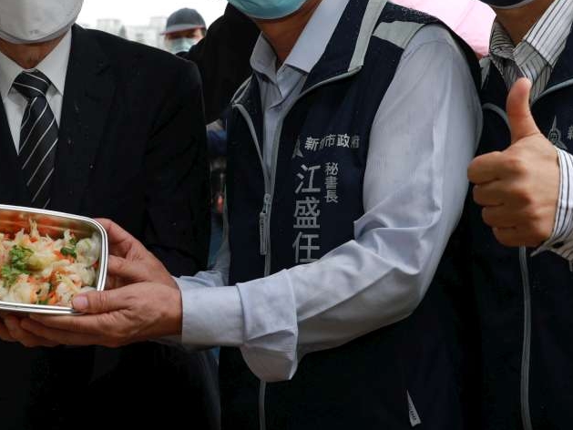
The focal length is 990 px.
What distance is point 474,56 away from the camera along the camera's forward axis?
1996 mm

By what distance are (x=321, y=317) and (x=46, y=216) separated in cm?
53

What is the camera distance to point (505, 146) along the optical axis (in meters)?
1.81

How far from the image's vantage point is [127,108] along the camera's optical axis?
217cm

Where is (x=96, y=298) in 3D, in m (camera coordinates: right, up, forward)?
(-0.33, -0.14, 1.70)

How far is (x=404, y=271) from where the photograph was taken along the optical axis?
1729 millimetres

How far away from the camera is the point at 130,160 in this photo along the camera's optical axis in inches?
84.4

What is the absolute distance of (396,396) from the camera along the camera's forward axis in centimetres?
183

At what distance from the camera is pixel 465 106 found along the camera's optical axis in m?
1.87

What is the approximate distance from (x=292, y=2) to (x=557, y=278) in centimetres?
80

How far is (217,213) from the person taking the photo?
5.43 metres

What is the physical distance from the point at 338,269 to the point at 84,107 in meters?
0.74

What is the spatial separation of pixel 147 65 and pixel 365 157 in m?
0.63

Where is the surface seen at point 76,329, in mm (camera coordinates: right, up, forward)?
(-362, -196, 1722)

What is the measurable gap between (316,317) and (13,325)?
54 cm

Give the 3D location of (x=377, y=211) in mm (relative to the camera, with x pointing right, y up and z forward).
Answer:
(161, 7, 1774)

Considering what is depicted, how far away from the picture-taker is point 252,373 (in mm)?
1961

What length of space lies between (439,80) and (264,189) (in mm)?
413
